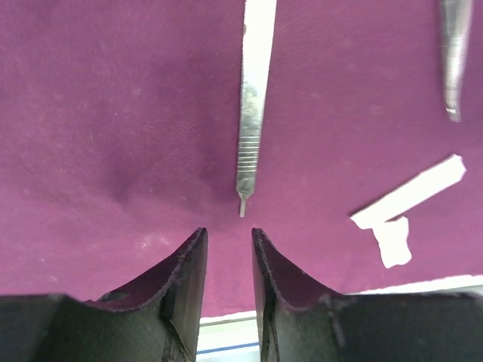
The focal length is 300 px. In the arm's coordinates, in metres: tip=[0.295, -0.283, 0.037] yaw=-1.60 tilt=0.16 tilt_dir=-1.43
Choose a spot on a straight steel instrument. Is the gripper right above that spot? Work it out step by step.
Straight steel instrument: pixel (259, 22)
Spot straight below the gripper: (225, 203)
Error right in the picture ≈ 0.013 m
Error up in the picture ≈ 0.092 m
Picture right, in the arm's axes = (cos(yaw), sin(yaw)) = (cos(-1.60), sin(-1.60)) = (-0.029, -1.000)
Picture up, in the arm's axes = (-sin(yaw), cos(yaw)) = (1.000, -0.029)
Move = error right × picture right + error up × picture up = 0.013 × (-0.029, -1.000) + 0.092 × (1.000, -0.029) = (0.092, -0.016) m
New position = tip + move = (0.295, -0.283) + (0.092, -0.016) = (0.387, -0.299) m
Distance to move = √(0.092² + (-0.016)²) = 0.093 m
Lined up (within 0.02 m)? 0.093 ≥ 0.02, so no
